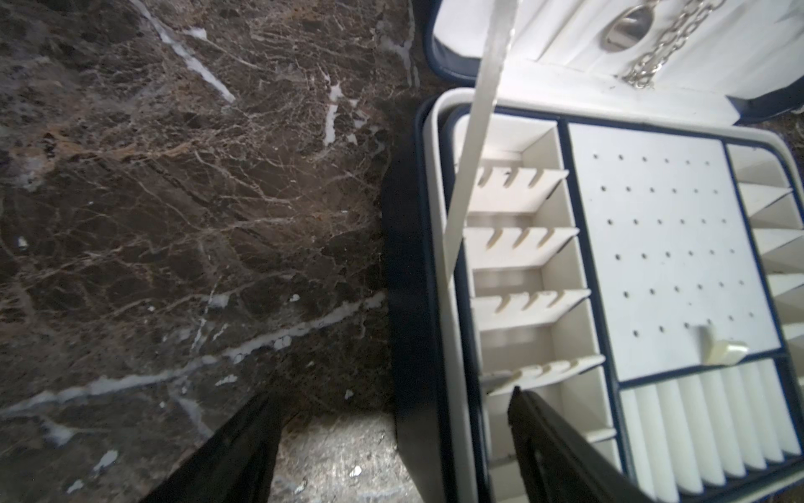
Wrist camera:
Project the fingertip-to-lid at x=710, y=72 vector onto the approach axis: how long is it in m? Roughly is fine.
0.11
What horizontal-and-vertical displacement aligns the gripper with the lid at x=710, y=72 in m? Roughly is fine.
0.17 right, then 0.10 up
